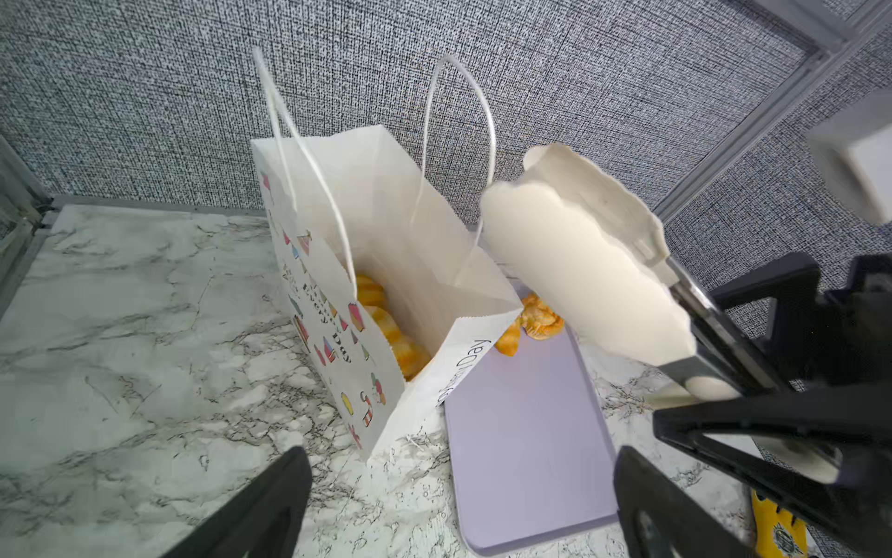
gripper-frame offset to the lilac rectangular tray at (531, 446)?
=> 10.9 cm right, 31.3 cm down, 24.7 cm forward
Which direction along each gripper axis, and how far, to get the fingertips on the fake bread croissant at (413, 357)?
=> 5.0 cm left, 14.7 cm down, 23.2 cm forward
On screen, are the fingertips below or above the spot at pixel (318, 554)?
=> Above
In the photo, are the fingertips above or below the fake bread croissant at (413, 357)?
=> Below
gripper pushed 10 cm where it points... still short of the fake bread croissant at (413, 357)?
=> Yes
